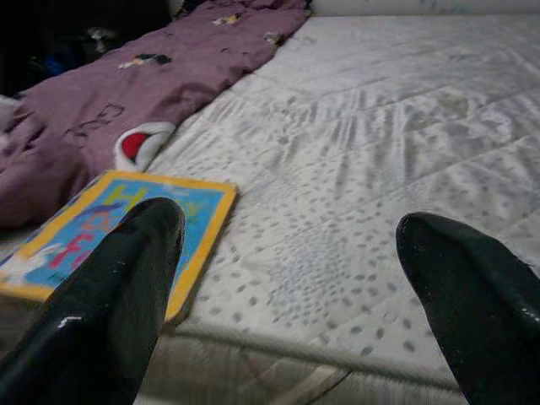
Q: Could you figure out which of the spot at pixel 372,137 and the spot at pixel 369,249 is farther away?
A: spot at pixel 372,137
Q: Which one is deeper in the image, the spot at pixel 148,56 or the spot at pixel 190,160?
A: spot at pixel 148,56
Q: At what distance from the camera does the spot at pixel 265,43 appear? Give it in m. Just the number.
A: 0.886
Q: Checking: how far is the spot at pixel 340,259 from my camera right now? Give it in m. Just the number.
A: 0.302
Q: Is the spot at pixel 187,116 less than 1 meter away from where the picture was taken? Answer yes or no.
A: Yes
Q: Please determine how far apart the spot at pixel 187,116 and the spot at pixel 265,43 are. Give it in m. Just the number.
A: 0.425
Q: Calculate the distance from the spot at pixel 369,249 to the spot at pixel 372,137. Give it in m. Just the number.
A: 0.231
